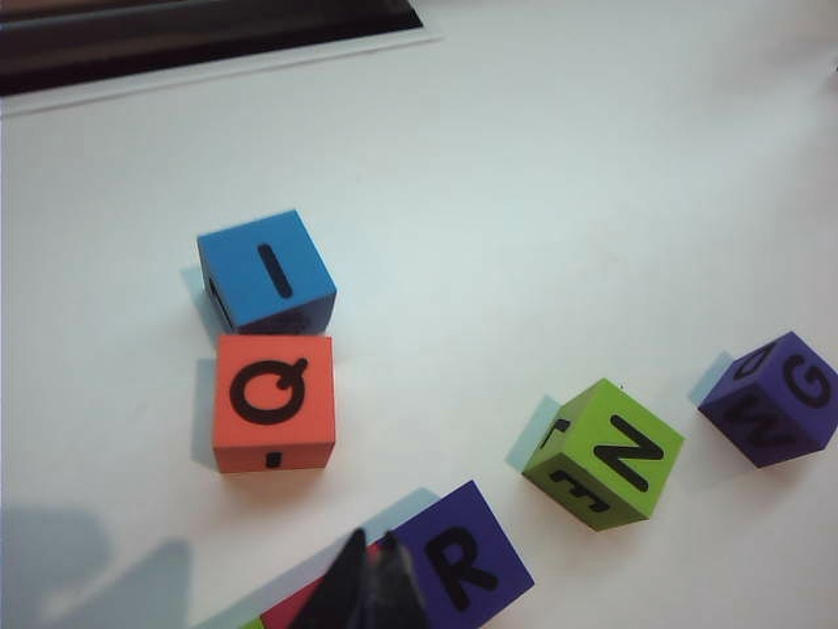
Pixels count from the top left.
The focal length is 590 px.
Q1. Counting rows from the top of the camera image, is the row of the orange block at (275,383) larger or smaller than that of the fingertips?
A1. smaller

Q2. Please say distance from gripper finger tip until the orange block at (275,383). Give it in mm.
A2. 179 millimeters

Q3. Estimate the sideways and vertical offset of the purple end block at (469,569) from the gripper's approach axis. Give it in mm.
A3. right by 25 millimeters, then down by 134 millimeters

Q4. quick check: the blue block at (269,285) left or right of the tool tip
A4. left

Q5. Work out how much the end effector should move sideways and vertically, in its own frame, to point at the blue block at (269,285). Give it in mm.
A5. left by 69 millimeters, then down by 45 millimeters

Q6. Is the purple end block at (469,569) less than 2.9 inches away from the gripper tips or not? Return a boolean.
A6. false

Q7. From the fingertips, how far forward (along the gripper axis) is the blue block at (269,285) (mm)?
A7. 189 millimeters

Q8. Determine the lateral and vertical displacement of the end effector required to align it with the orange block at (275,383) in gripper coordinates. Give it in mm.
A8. left by 61 millimeters, then down by 74 millimeters

